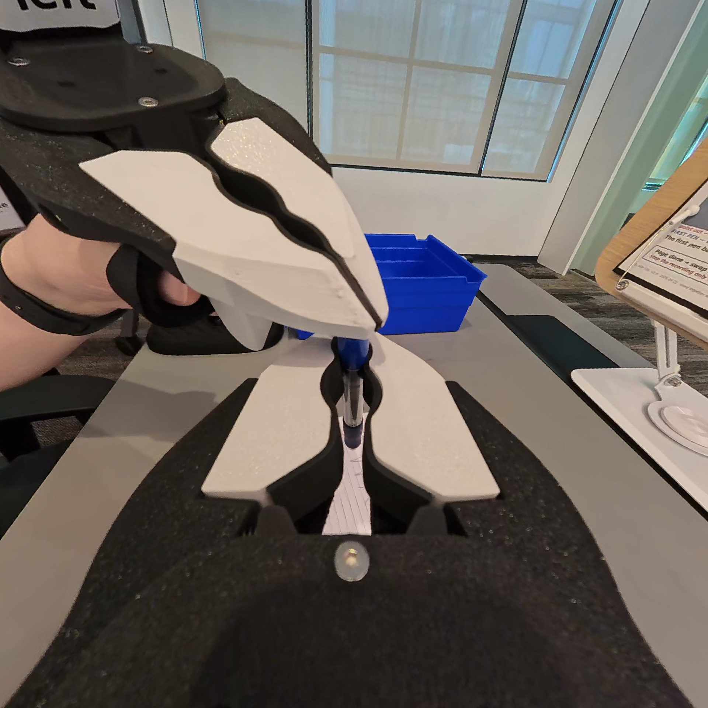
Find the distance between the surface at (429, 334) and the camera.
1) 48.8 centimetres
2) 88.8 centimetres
1) 48.8 centimetres
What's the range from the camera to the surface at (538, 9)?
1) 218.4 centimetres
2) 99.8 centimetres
1) 218.4 centimetres
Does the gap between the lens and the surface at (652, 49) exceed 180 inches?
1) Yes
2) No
2) No
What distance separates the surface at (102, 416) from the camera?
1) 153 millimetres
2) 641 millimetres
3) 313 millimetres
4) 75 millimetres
3) 313 millimetres
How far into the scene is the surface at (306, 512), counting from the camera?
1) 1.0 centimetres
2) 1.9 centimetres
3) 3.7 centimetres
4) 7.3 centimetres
4) 7.3 centimetres
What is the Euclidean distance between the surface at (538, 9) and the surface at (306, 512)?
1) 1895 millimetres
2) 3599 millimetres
2) 3599 millimetres
